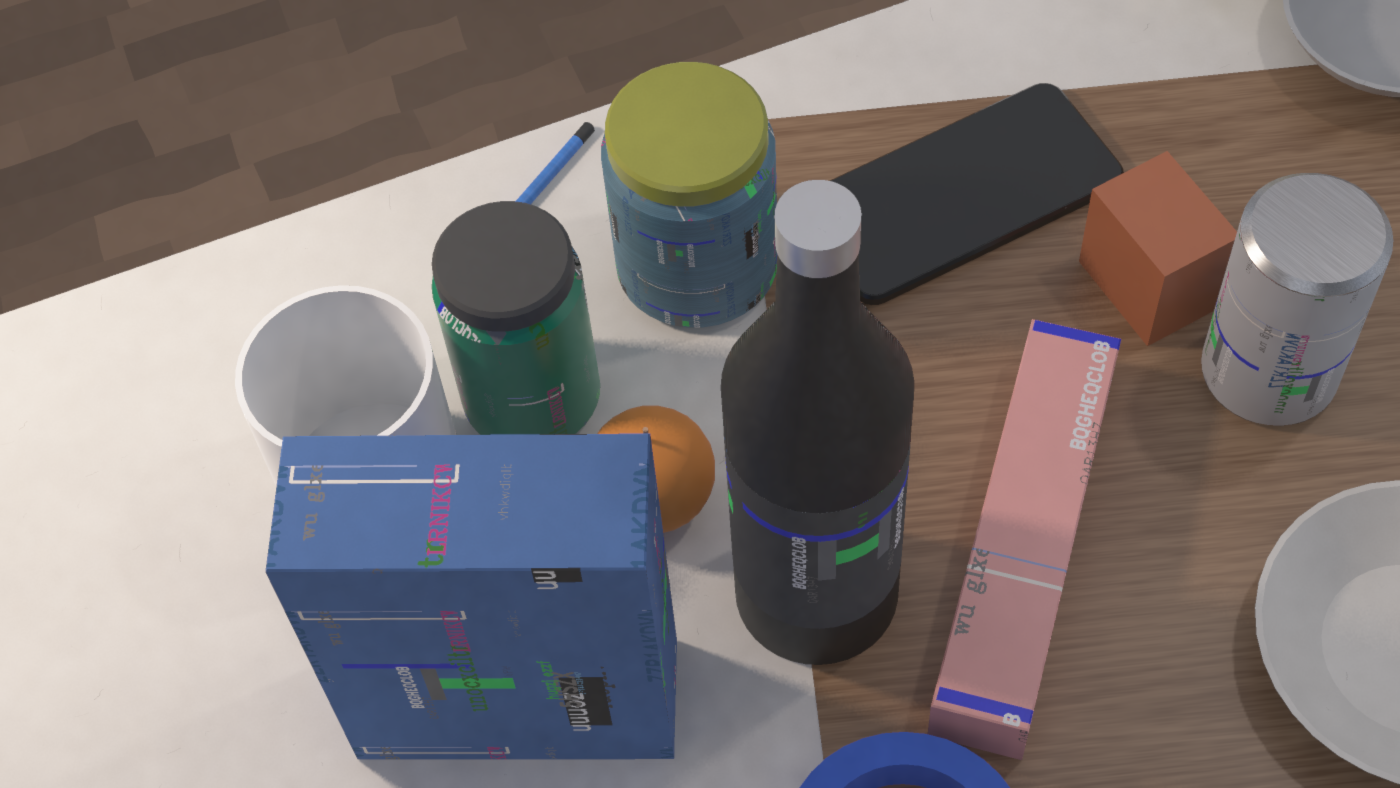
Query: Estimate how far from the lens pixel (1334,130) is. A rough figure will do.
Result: That's 1137mm.
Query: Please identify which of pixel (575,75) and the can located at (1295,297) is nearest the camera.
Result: Should be the can located at (1295,297).
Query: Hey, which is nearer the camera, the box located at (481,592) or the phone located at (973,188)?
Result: The box is the nearer one.
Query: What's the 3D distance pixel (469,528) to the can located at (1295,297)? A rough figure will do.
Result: Approximately 381mm.
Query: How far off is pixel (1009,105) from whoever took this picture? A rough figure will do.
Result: 1144mm, roughly.
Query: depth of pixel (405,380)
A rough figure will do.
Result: 1047mm.
